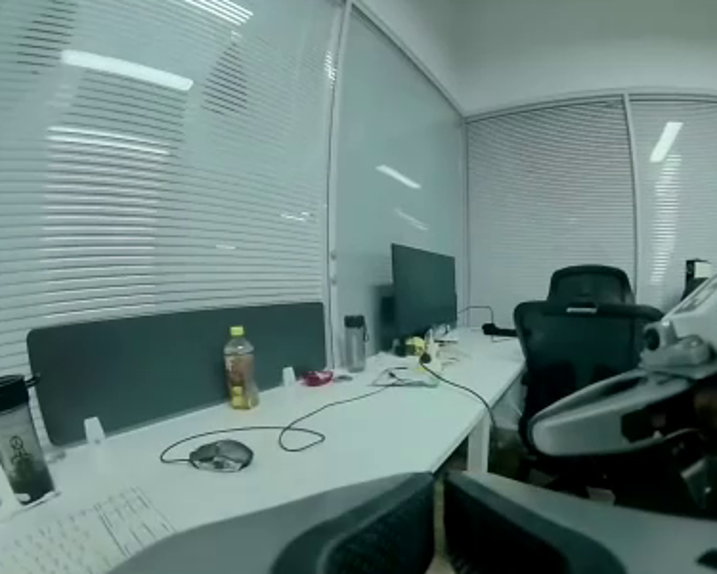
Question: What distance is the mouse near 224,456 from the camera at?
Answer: about 0.45 m

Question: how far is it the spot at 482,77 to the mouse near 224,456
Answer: about 2.74 m

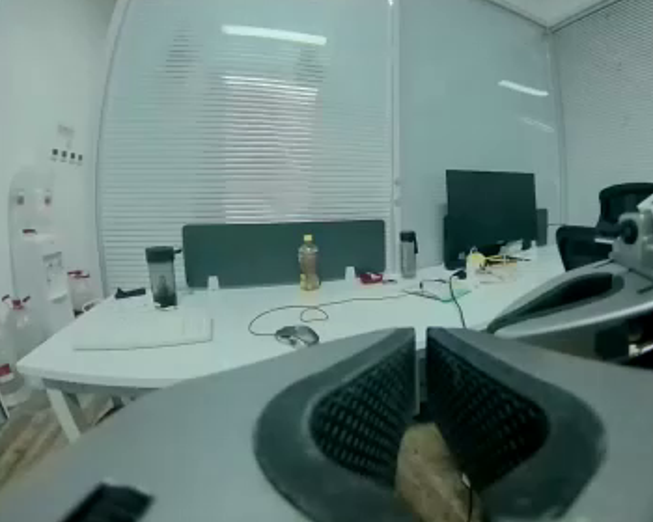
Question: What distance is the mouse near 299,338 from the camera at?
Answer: about 0.74 m

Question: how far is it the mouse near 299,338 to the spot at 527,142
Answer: about 1.64 m

